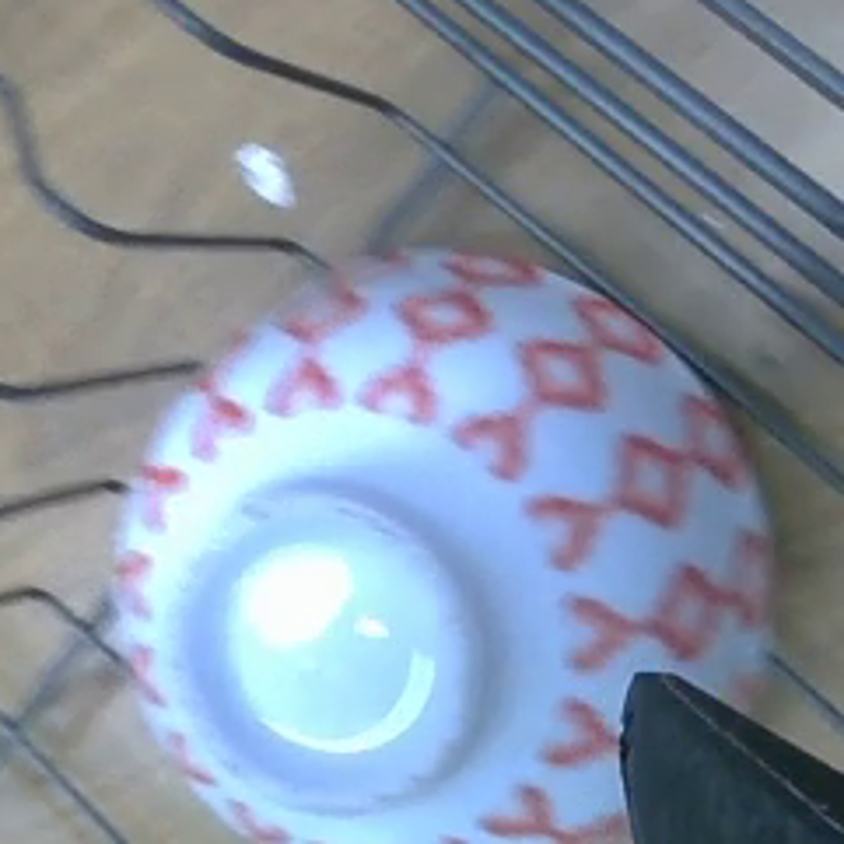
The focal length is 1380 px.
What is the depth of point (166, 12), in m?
0.28
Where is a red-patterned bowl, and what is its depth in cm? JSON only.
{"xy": [453, 502], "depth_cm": 19.6}
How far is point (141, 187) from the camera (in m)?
0.29
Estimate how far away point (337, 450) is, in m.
0.20
